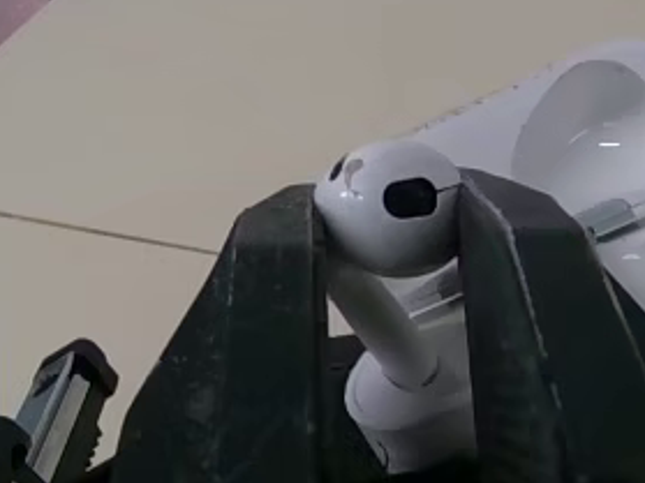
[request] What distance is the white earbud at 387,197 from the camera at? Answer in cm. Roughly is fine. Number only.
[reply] 9
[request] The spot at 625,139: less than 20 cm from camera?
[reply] yes
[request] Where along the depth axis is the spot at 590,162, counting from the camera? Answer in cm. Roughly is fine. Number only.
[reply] 11
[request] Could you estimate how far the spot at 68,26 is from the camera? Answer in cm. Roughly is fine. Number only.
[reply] 73
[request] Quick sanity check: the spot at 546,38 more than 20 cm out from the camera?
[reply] yes
